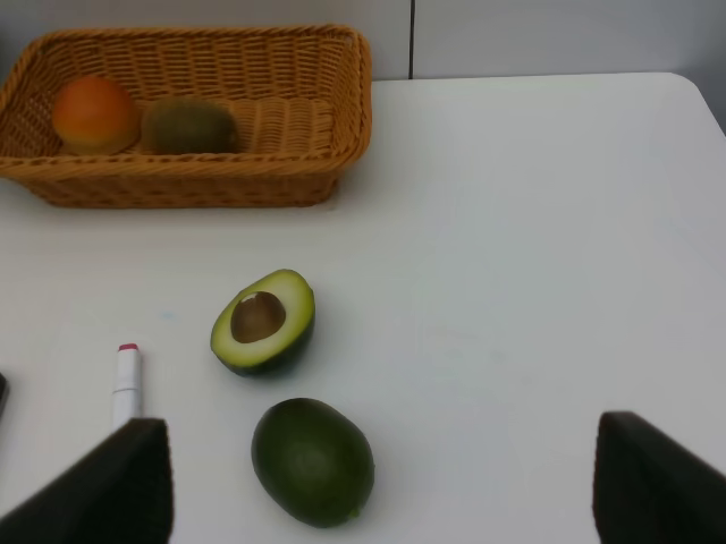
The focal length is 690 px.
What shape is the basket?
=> Roughly rectangular, with rounded corners
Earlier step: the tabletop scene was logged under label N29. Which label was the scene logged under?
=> The scene was logged under label N29.
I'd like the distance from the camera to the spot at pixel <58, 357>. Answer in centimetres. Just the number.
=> 46
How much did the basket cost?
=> I can't tell the basket's price from the photo.
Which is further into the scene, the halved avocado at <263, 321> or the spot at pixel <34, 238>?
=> spot at pixel <34, 238>
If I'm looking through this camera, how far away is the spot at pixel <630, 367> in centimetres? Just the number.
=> 46
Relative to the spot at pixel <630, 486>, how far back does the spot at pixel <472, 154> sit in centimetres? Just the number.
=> 51
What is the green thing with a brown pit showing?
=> It is a halved avocado.
